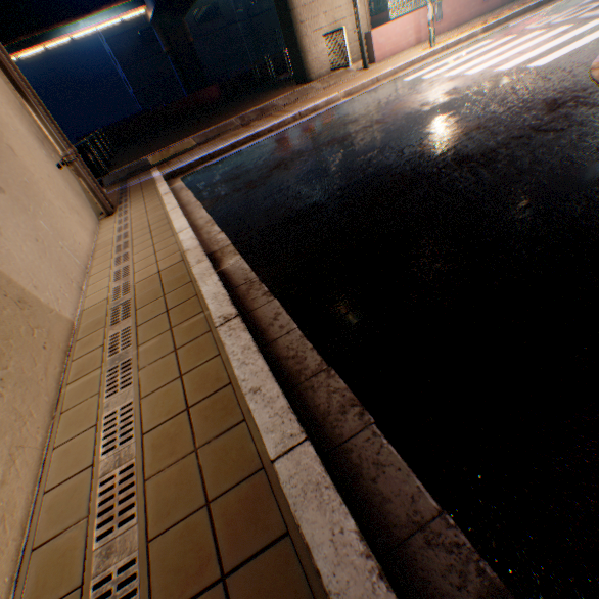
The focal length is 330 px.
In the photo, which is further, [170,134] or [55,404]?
[170,134]

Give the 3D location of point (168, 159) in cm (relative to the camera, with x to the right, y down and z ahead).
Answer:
(-424, -450, 1055)

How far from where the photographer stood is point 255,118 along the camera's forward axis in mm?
11202

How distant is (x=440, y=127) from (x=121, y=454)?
6.30m

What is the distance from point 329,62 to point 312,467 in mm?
15150

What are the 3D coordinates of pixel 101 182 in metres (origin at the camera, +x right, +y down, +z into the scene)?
(-6.47, -3.82, 10.67)

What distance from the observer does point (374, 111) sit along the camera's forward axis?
7807 mm

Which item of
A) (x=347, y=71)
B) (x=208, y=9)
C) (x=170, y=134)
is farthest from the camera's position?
(x=208, y=9)

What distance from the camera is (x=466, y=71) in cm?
801

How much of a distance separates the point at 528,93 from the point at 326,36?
31.5 feet

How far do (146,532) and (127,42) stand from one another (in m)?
55.4

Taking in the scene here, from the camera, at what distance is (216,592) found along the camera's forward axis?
1.38m

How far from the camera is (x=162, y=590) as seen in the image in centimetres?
145

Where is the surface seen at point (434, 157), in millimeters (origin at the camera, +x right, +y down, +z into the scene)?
(1914, -2000, 4663)

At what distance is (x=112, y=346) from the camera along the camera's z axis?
3.13 m

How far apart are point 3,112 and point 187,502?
266 inches

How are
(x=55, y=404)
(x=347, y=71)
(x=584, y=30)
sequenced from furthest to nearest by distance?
(x=347, y=71)
(x=584, y=30)
(x=55, y=404)

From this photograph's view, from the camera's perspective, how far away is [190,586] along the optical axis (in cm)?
142

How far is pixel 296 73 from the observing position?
43.9 ft

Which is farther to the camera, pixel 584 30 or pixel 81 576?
pixel 584 30

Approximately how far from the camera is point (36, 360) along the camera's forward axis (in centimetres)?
276

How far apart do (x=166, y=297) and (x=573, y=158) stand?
15.1ft

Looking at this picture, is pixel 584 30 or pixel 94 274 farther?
pixel 584 30
